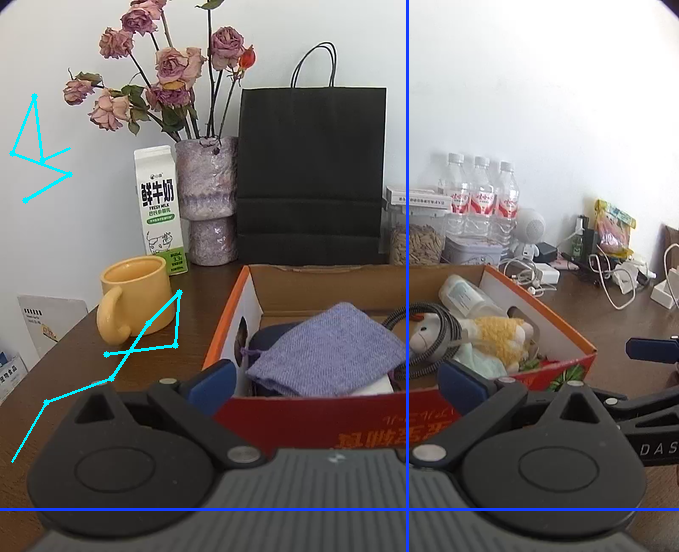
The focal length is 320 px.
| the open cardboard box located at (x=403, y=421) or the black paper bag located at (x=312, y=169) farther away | the black paper bag |
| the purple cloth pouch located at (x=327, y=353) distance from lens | 26.6 cm |
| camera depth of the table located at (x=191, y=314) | 40.1 cm |
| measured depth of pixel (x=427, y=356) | 26.9 cm |
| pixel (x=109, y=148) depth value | 55.9 cm |
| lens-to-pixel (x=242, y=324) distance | 30.2 cm |
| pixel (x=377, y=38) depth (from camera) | 50.0 cm |
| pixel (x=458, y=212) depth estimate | 59.7 cm |
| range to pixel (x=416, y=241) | 55.0 cm |
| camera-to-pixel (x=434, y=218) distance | 52.8 cm |
